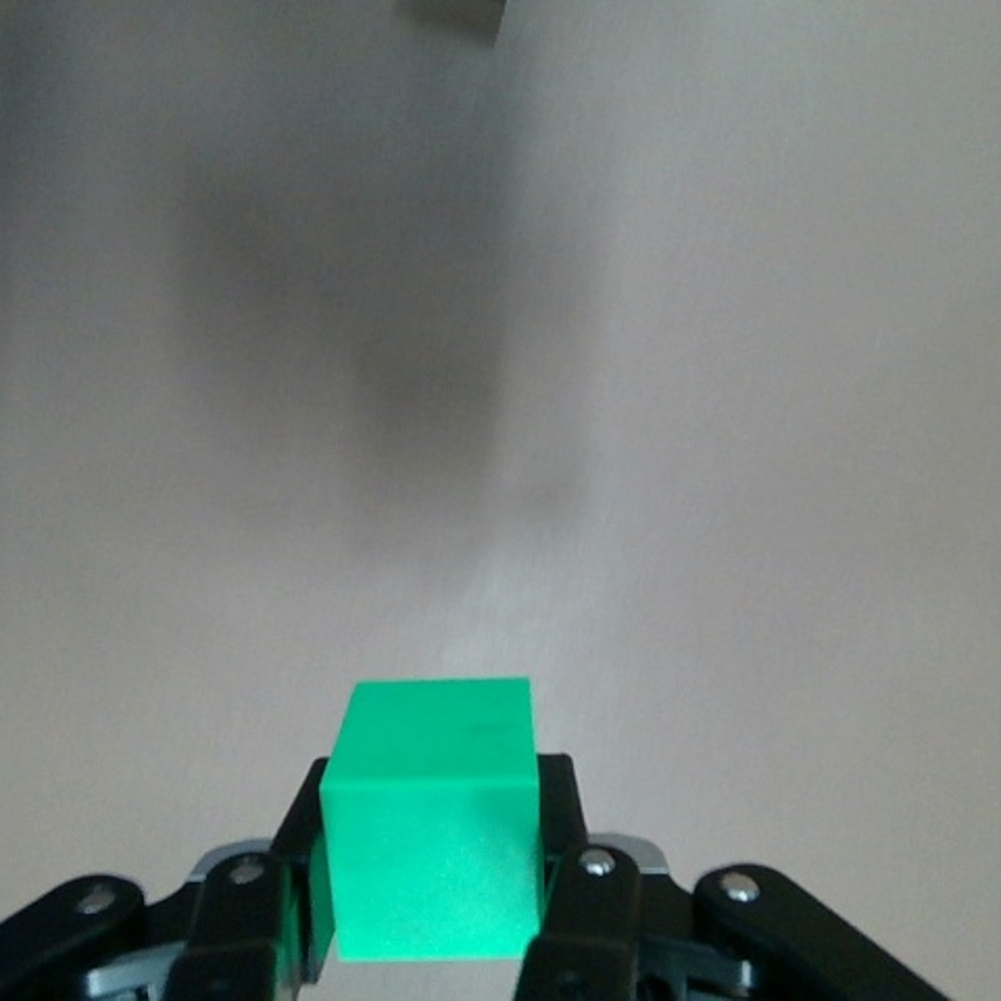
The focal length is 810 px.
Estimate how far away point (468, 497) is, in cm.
28.4
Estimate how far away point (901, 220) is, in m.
0.280
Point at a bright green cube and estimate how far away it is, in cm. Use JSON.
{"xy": [432, 780], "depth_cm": 12.5}
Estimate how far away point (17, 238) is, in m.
0.268
